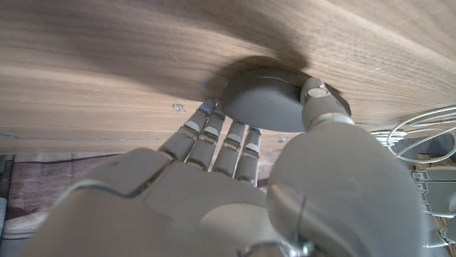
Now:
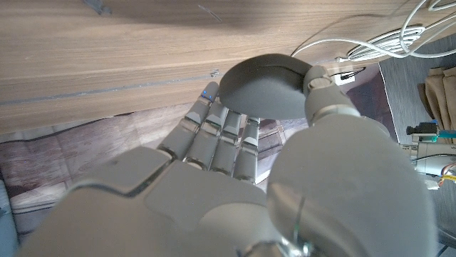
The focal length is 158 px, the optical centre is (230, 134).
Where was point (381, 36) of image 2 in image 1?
[372, 133]
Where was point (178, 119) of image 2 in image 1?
hidden
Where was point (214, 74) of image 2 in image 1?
hidden
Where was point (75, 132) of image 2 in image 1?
[91, 162]
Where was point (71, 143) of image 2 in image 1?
[83, 172]
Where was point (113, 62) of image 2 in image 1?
[163, 128]
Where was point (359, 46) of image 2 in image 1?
hidden
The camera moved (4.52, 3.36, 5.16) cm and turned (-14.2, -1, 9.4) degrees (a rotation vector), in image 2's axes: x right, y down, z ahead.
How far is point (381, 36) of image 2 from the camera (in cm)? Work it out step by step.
In image 1: (372, 133)
Lens distortion: small, but non-square pixels can throw off triangulation
Depth ≈ 37.8 cm
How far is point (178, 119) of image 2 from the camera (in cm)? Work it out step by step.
In image 1: hidden, so can't triangulate
Depth ≈ 59.9 cm
